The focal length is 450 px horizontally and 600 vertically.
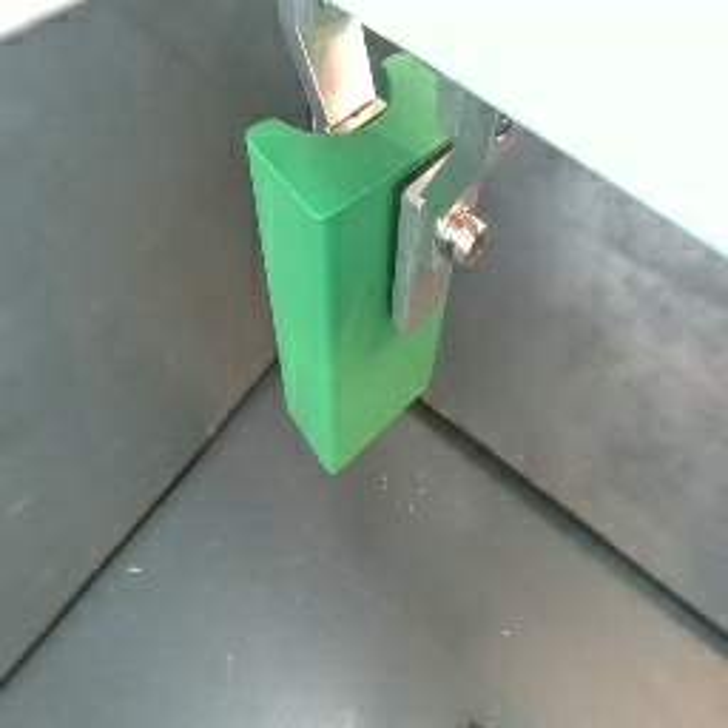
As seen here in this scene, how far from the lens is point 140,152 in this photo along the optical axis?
28.4cm

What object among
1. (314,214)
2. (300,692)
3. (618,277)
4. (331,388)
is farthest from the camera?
(618,277)

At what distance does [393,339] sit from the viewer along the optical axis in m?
0.172

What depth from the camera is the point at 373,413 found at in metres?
0.192

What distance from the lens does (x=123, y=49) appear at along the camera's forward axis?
0.279 meters

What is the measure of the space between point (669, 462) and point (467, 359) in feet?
0.408

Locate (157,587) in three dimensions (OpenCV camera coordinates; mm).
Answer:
(-120, 101, 269)

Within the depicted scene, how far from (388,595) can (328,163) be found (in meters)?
0.205

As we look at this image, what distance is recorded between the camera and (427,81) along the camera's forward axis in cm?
14.8

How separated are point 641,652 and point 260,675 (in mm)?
215

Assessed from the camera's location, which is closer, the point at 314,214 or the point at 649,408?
the point at 314,214

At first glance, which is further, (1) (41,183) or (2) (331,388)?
(1) (41,183)

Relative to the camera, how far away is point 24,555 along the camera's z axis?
0.246 meters

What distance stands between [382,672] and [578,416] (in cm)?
16.4

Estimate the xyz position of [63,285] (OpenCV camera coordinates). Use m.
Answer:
(-0.171, -0.036, 0.259)

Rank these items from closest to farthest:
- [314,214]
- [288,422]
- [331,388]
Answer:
[314,214], [331,388], [288,422]

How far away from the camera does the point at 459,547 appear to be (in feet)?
0.915

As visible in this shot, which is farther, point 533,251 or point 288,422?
point 288,422

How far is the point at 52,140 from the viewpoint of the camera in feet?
0.841

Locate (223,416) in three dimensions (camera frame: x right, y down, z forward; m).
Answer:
(-0.093, 0.026, 0.314)

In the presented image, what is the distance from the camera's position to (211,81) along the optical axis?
1.023 feet

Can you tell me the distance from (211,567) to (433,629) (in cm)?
13.7
